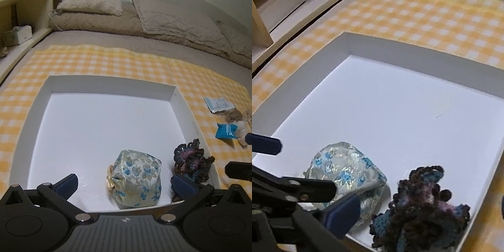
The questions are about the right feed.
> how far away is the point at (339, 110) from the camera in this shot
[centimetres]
About 38.0 centimetres.
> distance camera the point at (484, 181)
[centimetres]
About 26.4 centimetres.
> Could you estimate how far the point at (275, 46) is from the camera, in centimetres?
About 54.2 centimetres.
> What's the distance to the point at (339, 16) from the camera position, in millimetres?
About 580 millimetres.
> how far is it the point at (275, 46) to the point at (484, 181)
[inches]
About 20.3 inches.
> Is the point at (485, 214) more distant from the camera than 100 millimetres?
Yes.
